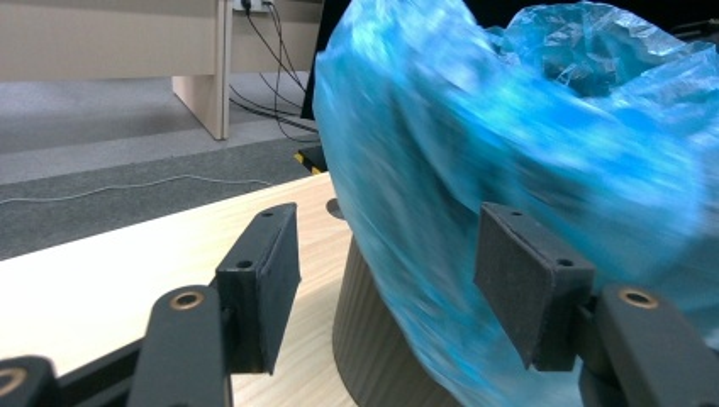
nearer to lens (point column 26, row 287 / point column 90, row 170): Point column 26, row 287.
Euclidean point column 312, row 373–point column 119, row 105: 1.95m.
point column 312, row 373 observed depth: 0.33m.
